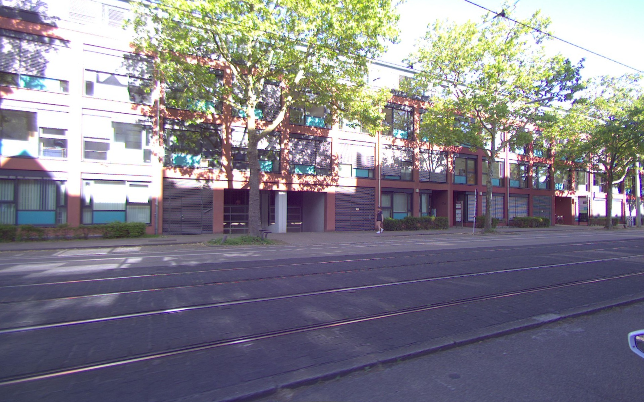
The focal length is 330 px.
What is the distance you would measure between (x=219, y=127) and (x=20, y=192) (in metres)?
10.1

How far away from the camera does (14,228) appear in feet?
49.5

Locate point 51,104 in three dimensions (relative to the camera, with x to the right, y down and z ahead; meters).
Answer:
(-13.54, -4.75, 16.40)

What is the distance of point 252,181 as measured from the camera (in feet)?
52.4

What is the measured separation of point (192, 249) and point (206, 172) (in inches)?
302

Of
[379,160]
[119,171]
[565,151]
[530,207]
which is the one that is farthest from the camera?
[530,207]

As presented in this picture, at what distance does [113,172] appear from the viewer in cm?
1758

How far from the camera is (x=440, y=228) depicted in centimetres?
2425

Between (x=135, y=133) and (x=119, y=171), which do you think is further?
(x=135, y=133)

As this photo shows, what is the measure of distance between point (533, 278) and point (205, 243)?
12.3 meters

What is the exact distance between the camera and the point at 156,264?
8574 mm

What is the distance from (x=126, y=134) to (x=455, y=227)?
24.3 m

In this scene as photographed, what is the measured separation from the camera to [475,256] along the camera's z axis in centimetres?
969

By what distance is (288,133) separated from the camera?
22105 millimetres

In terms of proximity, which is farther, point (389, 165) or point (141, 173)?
point (389, 165)

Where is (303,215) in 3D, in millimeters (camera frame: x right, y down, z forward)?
(-1731, 937, 26904)

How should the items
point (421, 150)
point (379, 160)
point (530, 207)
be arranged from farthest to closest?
point (530, 207) → point (421, 150) → point (379, 160)

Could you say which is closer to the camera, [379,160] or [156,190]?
[156,190]

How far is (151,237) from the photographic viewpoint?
16105 mm

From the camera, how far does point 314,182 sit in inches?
900

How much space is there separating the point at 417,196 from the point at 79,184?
883 inches

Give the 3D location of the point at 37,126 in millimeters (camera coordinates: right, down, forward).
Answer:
(-14109, -3624, 16245)

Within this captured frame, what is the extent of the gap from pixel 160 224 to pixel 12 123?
412 inches
